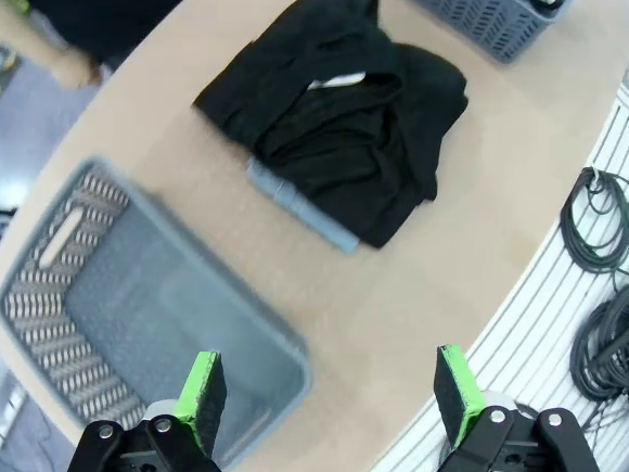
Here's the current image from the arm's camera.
point x=420, y=238 camera depth	17.3 inches
point x=473, y=41 camera depth	18.0 inches
point x=309, y=27 camera depth	14.9 inches
